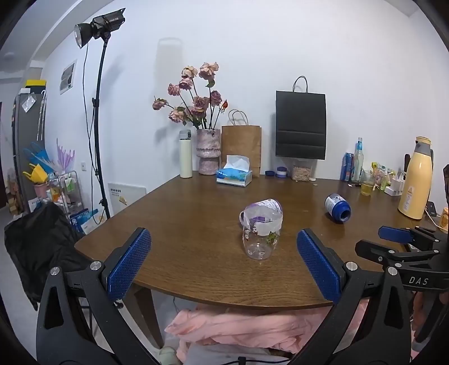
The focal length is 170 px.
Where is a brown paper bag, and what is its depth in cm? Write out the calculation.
Position in the image: (239, 139)
Edges: (221, 150), (261, 151)
Span in pixels = sqrt((261 - 221)^2 + (151 - 150)^2) = 40 px
Physical span: about 20.7 cm
Depth = focal length * physical span / span in pixels = 170 * 20.7 / 40 = 88.0 cm
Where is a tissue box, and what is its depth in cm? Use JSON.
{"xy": [231, 176], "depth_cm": 72.3}
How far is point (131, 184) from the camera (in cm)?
115.3
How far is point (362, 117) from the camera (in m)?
0.73
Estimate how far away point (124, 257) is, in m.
0.07
